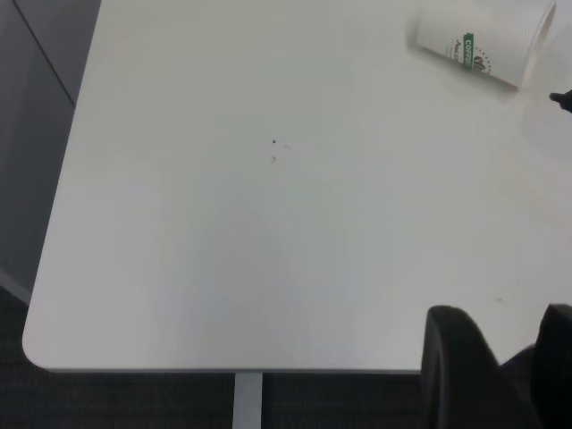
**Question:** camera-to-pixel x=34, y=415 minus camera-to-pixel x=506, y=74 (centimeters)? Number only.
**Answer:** 73.8

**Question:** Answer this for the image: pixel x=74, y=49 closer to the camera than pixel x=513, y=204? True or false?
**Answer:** false

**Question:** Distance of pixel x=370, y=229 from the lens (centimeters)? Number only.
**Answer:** 52.0

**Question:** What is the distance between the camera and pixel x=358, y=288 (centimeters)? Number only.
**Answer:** 49.2

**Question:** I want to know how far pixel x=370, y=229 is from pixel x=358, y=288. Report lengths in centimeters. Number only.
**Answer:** 6.1

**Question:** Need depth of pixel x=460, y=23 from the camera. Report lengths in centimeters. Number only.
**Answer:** 57.7

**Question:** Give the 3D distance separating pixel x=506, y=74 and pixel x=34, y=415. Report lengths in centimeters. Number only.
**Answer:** 128.4

